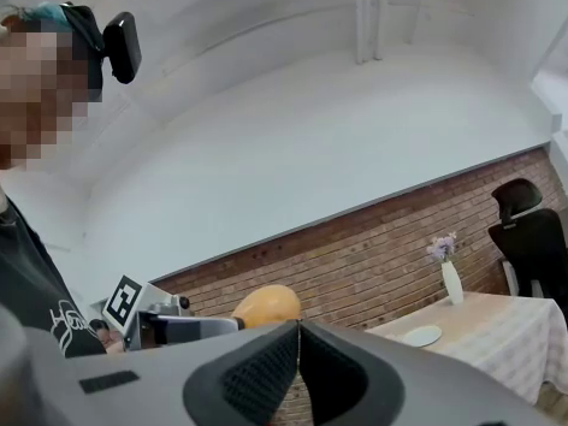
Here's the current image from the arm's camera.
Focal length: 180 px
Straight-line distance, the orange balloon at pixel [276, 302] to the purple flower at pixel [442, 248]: 87.9 cm.
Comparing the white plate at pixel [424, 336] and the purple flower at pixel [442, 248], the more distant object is the purple flower.
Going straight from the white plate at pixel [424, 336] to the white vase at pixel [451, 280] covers 33.3 cm.
